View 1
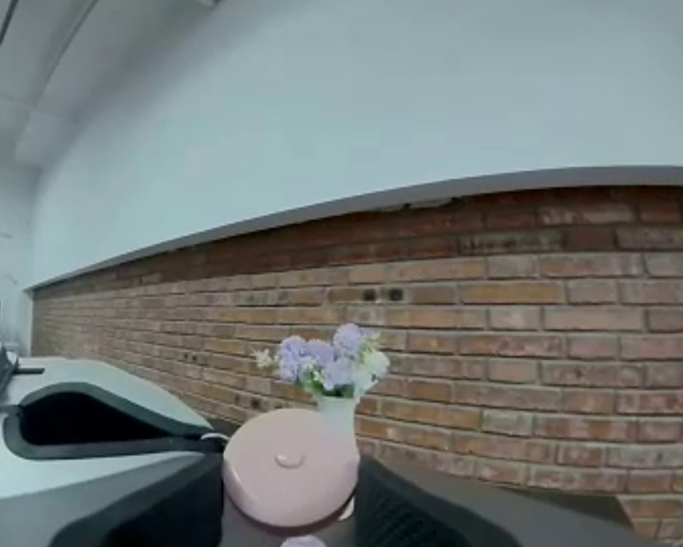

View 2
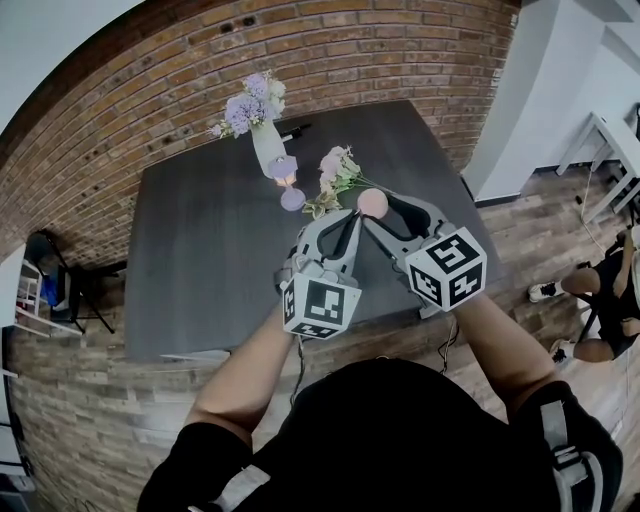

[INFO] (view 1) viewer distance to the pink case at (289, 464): 8.7 centimetres
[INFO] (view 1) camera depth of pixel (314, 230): 93.8 centimetres
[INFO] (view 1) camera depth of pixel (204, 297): 111.7 centimetres
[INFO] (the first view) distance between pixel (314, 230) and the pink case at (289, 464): 87.5 centimetres
